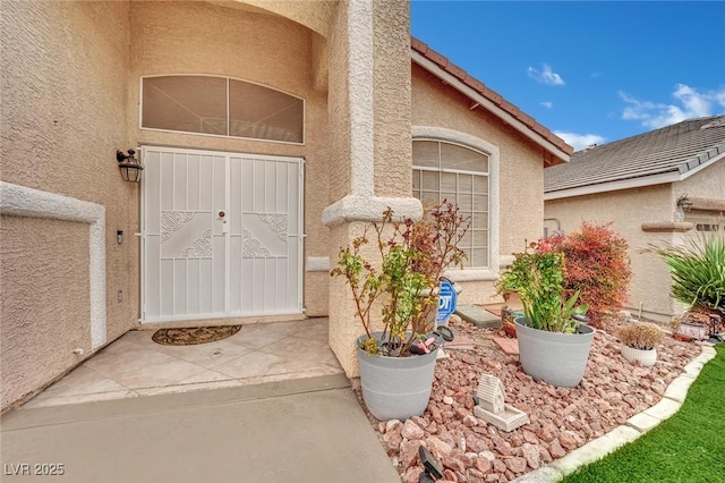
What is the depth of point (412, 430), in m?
2.26
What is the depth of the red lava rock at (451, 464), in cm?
198.3
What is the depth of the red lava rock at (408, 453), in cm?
207.6
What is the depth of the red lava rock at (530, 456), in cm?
210.7
